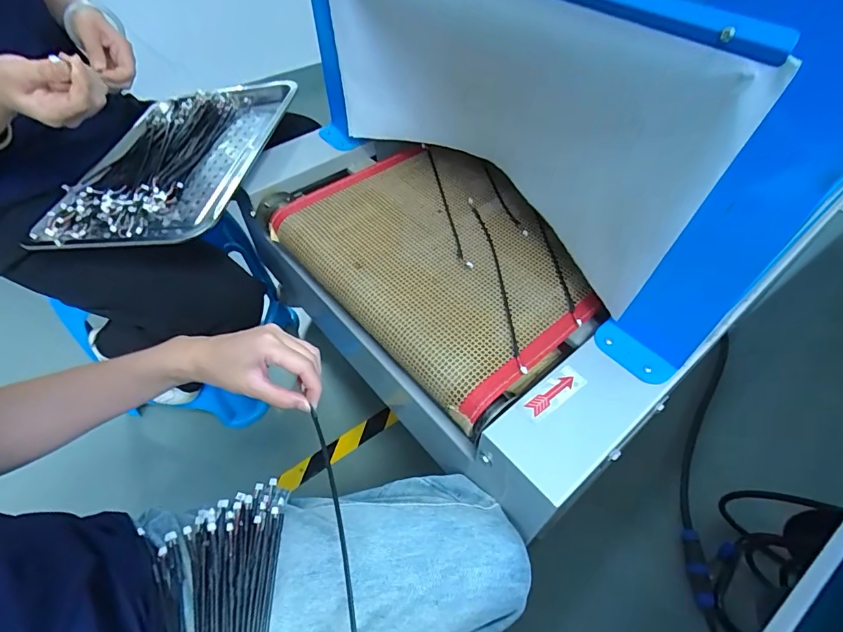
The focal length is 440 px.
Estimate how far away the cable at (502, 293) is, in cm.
52.7
